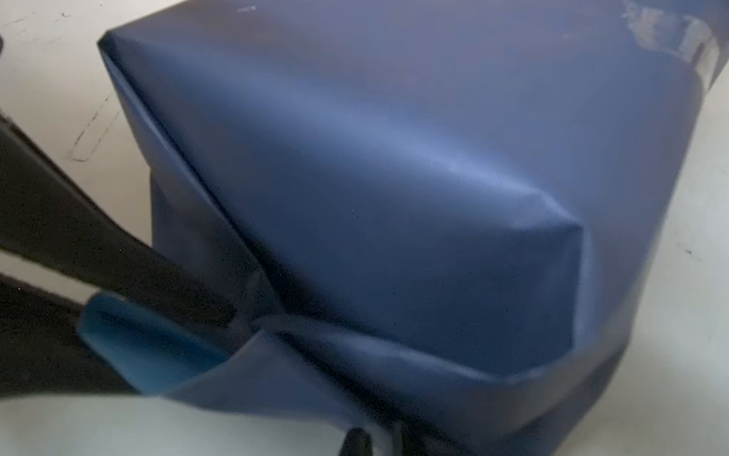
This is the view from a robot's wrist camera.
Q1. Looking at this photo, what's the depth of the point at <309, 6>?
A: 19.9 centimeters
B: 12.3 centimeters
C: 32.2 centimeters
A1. B

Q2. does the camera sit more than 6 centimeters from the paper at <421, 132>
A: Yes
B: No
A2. A

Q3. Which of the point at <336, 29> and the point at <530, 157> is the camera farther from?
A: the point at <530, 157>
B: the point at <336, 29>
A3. B

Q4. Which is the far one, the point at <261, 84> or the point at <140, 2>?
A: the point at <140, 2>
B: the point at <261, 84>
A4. A

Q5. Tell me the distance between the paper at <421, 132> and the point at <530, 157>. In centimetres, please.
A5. 1.9 centimeters

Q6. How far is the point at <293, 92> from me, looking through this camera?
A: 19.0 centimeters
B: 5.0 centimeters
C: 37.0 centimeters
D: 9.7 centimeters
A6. D

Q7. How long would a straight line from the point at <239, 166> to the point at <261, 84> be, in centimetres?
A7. 2.1 centimeters

